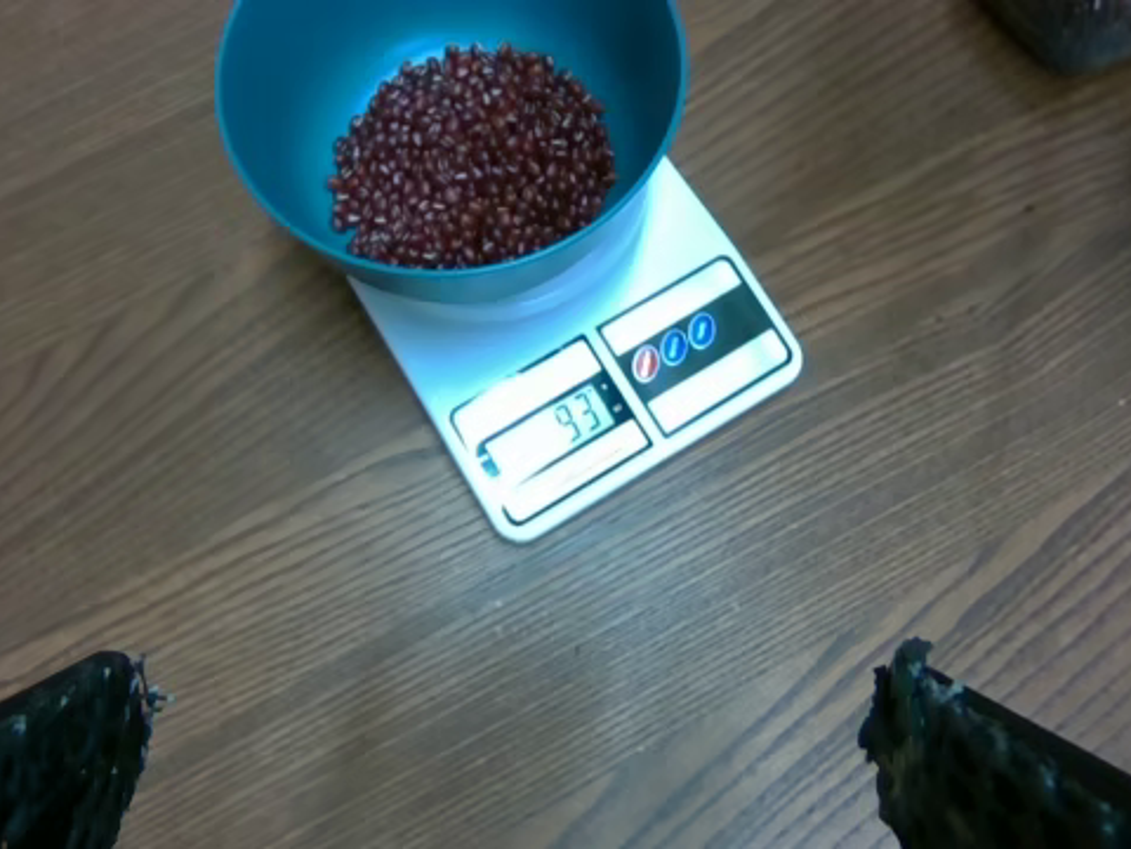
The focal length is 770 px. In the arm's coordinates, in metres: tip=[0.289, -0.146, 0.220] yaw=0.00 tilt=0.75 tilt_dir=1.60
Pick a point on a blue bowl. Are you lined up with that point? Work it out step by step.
Blue bowl: pixel (309, 55)
Where the gripper would land if lowered straight down: (529, 670)
Gap right in the picture ≈ -0.089 m
Gap up in the picture ≈ 0.239 m
Picture right, in the arm's axes = (cos(yaw), sin(yaw)) = (cos(0.00), sin(0.00)) = (1.000, 0.000)
Picture up, in the arm's axes = (-sin(yaw), cos(yaw)) = (0.000, 1.000)
Move = gap right × picture right + gap up × picture up = -0.089 × (1.000, 0.000) + 0.239 × (0.000, 1.000) = (-0.089, 0.239) m
Target = tip + move = (0.289, -0.146) + (-0.089, 0.239) = (0.200, 0.093) m
Distance to move = √((-0.089)² + 0.239²) = 0.255 m
Lined up (within 0.02 m)? 0.255 ≥ 0.02, so no
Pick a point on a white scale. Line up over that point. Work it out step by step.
White scale: pixel (576, 378)
Where the gripper would land if lowered straight down: (529, 670)
Gap right in the picture ≈ 0.020 m
Gap up in the picture ≈ 0.118 m
Picture right, in the arm's axes = (cos(yaw), sin(yaw)) = (cos(0.00), sin(0.00)) = (1.000, 0.000)
Picture up, in the arm's axes = (-sin(yaw), cos(yaw)) = (0.000, 1.000)
Move = gap right × picture right + gap up × picture up = 0.020 × (1.000, 0.000) + 0.118 × (0.000, 1.000) = (0.020, 0.118) m
Target = tip + move = (0.289, -0.146) + (0.020, 0.118) = (0.309, -0.028) m
Distance to move = √(0.020² + 0.118²) = 0.120 m
Lined up already (within 0.02 m)? 0.120 ≥ 0.02, so no
